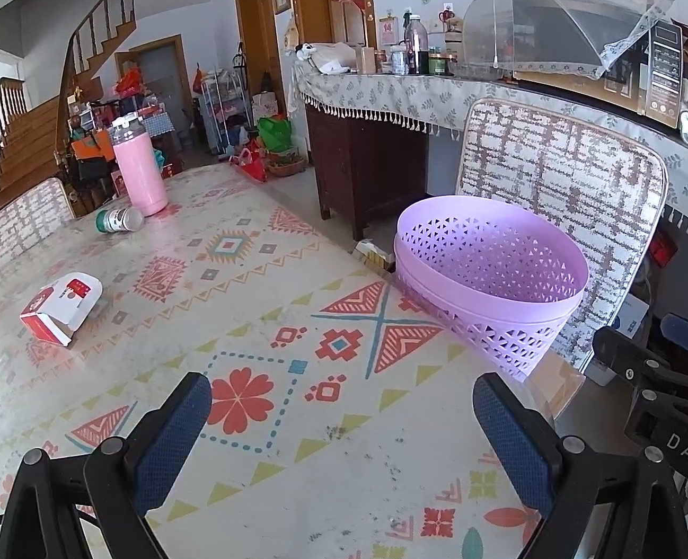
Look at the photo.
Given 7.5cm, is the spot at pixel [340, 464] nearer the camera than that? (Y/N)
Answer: N.
